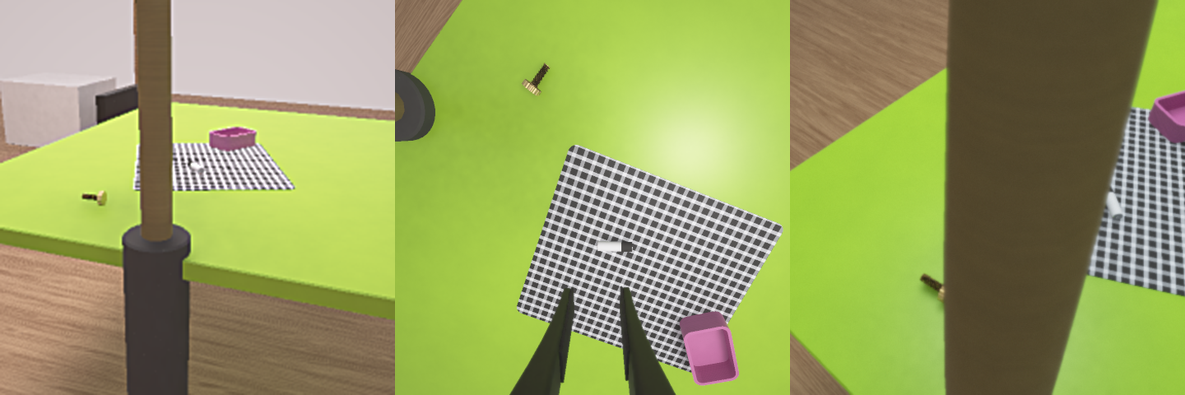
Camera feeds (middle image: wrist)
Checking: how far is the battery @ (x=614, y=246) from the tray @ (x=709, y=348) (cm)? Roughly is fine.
24 centimeters

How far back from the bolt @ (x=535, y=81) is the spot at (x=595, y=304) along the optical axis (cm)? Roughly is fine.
9 centimeters

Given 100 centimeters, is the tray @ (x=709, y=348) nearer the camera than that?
yes

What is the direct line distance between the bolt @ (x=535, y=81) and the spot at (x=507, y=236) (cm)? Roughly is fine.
22 centimeters

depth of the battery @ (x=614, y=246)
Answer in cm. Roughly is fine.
38 centimeters

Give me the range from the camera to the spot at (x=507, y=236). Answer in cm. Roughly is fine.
41 centimeters

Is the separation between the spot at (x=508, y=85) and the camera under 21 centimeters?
no

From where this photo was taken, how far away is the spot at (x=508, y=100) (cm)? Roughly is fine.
36 centimeters

